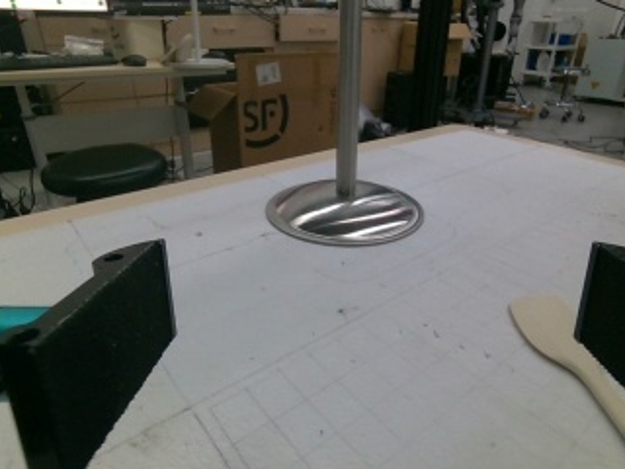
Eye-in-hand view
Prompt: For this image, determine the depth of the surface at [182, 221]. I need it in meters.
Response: 0.383 meters.

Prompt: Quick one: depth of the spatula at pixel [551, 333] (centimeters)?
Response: 24.9 centimeters.

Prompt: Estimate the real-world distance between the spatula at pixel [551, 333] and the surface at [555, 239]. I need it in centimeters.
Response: 13.7 centimeters.

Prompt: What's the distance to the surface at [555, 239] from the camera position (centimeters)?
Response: 35.5 centimeters.

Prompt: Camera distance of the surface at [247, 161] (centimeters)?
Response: 183.6 centimeters.

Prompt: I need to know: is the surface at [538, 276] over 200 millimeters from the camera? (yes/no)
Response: Yes.

